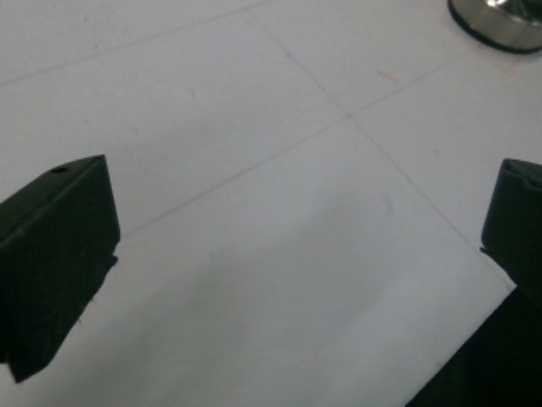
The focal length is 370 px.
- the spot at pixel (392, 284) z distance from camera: 0.144 m
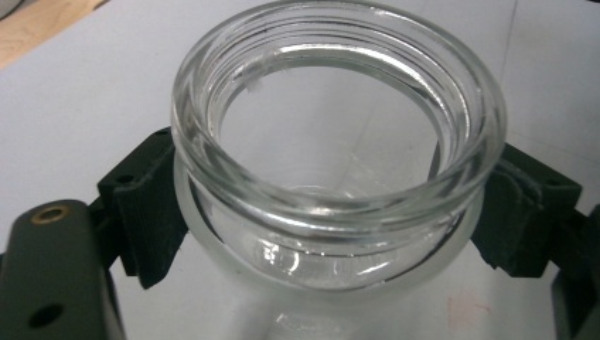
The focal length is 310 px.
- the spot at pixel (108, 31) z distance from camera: 0.296 m
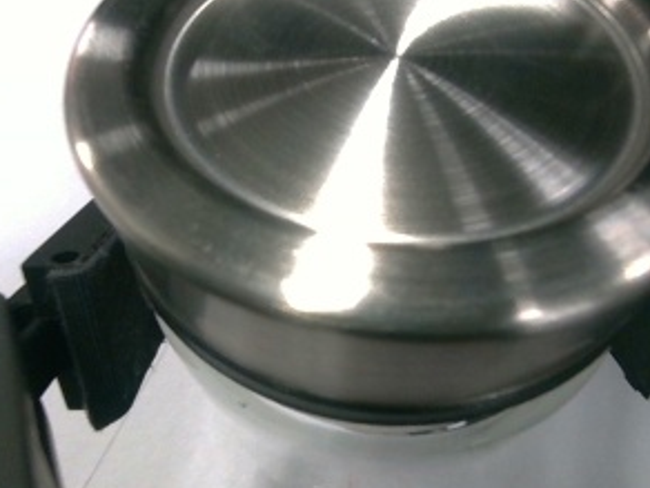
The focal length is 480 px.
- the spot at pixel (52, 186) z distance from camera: 0.243 m
